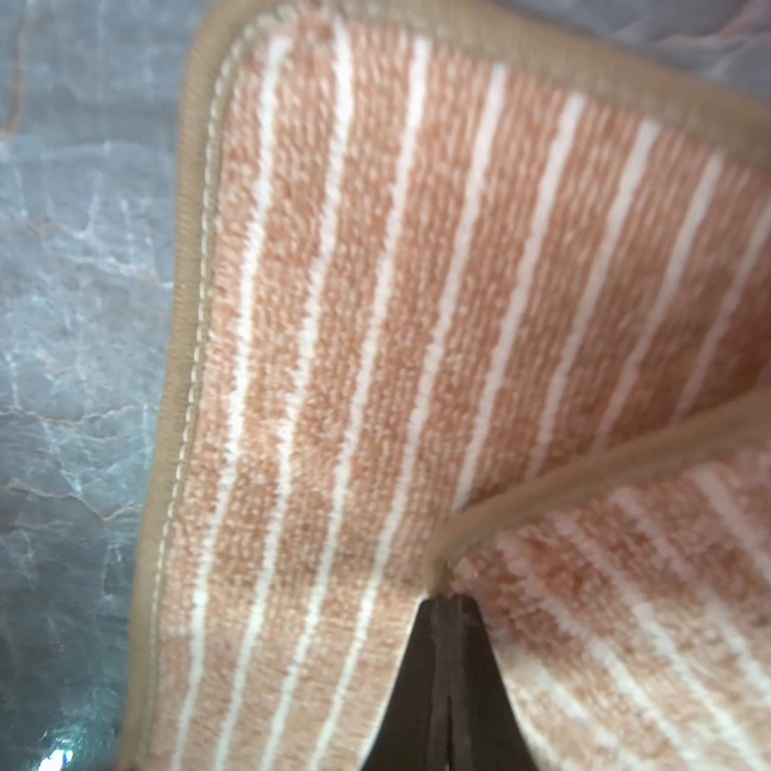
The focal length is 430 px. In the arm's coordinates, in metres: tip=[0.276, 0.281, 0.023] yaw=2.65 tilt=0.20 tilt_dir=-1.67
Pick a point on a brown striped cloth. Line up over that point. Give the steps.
Brown striped cloth: pixel (508, 271)
Going straight down, the gripper lands at: (448, 595)
Error right in the image ≈ 0.011 m
Error up in the image ≈ 0.071 m
Image right, in the arm's axes = (cos(yaw), sin(yaw)) = (cos(2.65), sin(2.65)) = (-0.882, 0.472)
Image up, in the arm's axes = (-sin(yaw), cos(yaw)) = (-0.472, -0.882)
Move = error right × image right + error up × image up = 0.011 × (-0.882, 0.472) + 0.071 × (-0.472, -0.882) = (-0.043, -0.057) m
Target = tip + move = (0.276, 0.281) + (-0.043, -0.057) = (0.233, 0.224) m
Length of the move = √((-0.043)² + (-0.057)²) = 0.071 m
Lined up already (within 0.02 m)? 0.071 ≥ 0.02, so no
